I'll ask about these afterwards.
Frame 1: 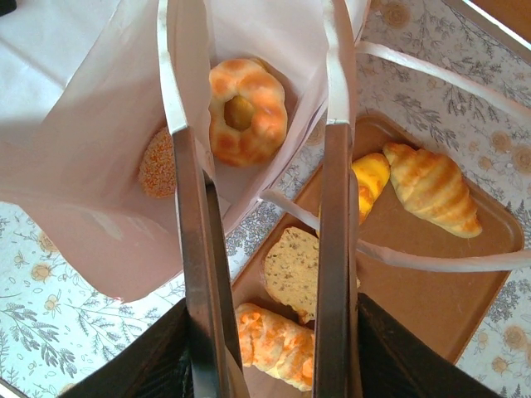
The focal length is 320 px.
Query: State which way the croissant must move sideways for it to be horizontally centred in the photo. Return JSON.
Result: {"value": "left"}
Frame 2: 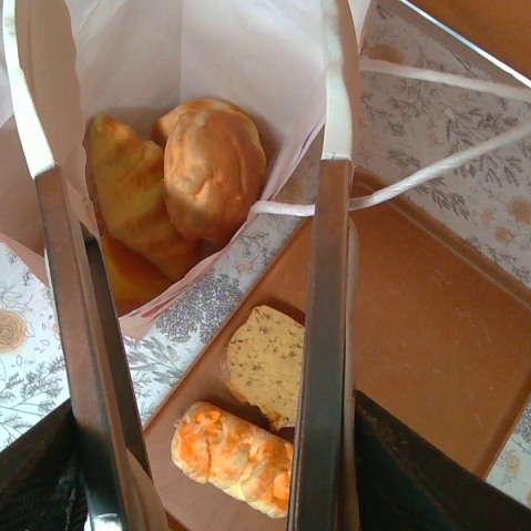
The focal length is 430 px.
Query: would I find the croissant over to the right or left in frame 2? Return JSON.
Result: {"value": "left"}
